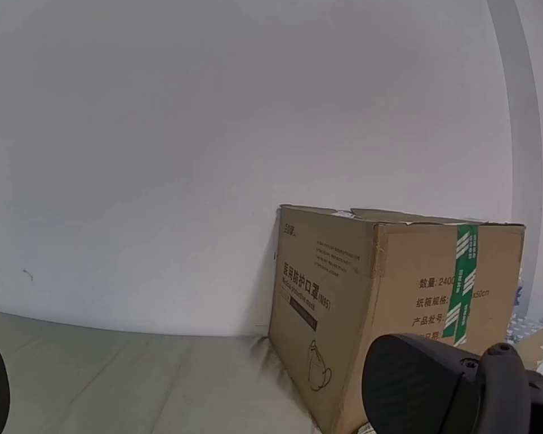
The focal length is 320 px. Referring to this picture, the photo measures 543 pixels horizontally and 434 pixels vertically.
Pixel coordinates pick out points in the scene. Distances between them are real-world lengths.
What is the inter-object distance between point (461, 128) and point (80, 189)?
1.72m

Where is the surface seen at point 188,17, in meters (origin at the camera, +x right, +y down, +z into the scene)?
(-0.280, -0.756, 1.026)

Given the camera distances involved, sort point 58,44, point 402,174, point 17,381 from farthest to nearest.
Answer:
point 402,174 → point 58,44 → point 17,381

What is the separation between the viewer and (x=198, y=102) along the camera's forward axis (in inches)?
42.00

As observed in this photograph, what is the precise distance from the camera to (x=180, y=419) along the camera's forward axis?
25.04 inches

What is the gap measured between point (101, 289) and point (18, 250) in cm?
35.7

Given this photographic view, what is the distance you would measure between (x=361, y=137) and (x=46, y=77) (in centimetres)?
125.7

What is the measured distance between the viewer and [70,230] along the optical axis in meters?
0.98

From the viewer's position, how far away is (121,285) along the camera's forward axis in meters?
1.04

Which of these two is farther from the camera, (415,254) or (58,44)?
(58,44)

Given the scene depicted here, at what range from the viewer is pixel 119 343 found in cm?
93.7

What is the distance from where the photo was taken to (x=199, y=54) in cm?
105.1

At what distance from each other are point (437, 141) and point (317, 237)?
93.0 cm

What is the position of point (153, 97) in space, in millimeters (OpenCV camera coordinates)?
(-406, -423, 1020)

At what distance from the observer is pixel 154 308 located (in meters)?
1.08

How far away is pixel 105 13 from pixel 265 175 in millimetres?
884

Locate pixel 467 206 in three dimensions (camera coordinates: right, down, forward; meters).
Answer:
(1.000, -0.028, 1.464)

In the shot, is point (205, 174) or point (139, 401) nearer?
point (139, 401)

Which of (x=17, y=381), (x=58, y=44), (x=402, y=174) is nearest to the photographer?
(x=17, y=381)

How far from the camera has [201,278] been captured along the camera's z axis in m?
1.13

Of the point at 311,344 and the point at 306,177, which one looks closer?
the point at 311,344

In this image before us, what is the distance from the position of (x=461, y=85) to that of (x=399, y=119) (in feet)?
1.68

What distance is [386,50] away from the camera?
4.143 feet
